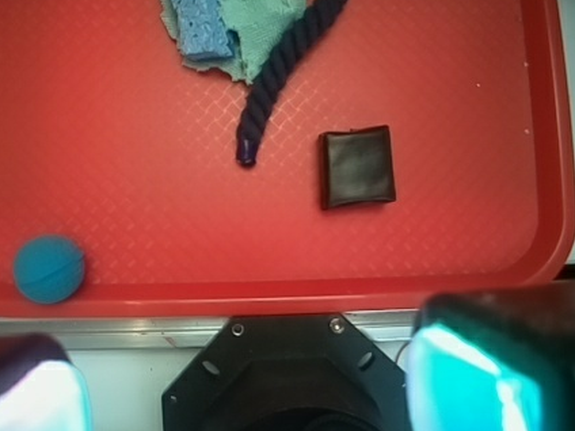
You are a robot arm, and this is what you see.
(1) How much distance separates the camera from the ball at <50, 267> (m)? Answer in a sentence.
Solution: The depth of the ball at <50, 267> is 0.232 metres.
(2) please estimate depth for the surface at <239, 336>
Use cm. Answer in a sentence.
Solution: From where the picture was taken, the surface at <239, 336> is about 25.6 centimetres away.
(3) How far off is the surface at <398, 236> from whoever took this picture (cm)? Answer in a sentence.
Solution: From where the picture was taken, the surface at <398, 236> is about 28.5 centimetres away.
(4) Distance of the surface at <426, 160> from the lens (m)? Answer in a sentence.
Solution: The camera sees the surface at <426, 160> at a depth of 0.288 metres.
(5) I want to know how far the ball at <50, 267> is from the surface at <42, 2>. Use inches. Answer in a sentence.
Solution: The distance of the ball at <50, 267> from the surface at <42, 2> is about 6.8 inches.
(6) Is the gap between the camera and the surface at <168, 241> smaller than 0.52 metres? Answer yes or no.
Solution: yes
